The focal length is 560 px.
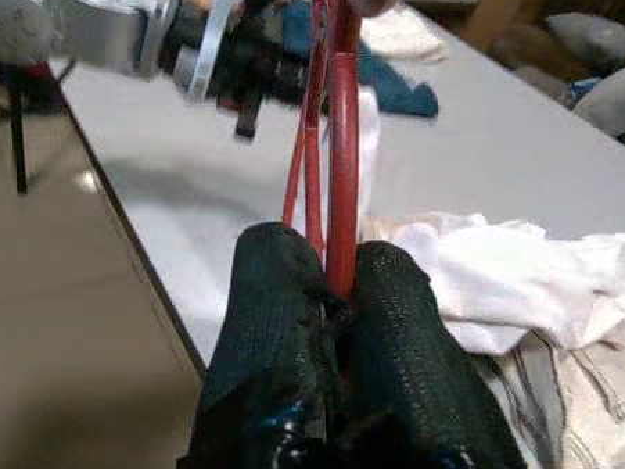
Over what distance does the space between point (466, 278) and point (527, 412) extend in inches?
3.57

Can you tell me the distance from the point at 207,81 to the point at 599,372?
0.331 meters

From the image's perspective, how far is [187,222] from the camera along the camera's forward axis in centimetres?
45.6

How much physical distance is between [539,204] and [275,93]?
38.2 cm

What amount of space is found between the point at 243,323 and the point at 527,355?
331 millimetres

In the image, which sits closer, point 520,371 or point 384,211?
point 520,371

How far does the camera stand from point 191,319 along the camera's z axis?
37.4 centimetres

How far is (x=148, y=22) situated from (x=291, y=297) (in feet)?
0.953

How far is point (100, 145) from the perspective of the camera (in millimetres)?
508

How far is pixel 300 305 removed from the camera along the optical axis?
69mm

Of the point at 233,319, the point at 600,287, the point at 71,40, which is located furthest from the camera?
the point at 600,287

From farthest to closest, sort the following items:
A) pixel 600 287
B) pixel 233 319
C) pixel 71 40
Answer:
1. pixel 600 287
2. pixel 71 40
3. pixel 233 319

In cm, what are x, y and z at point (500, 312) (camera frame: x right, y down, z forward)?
(11.4, 4.7, 34.9)

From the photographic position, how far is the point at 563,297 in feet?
1.279

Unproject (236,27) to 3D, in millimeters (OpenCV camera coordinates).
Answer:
(-45, -123, 328)

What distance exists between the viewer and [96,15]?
0.303 m

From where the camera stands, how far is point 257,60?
0.337 m

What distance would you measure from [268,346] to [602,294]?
16.74 inches

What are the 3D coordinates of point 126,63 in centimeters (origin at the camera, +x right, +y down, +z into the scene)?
(-11.2, -10.3, 33.0)

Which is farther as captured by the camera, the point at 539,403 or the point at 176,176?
the point at 176,176

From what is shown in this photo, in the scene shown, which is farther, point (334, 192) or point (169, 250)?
point (169, 250)

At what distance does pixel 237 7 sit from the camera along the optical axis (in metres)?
0.318

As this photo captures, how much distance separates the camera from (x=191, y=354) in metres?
0.367
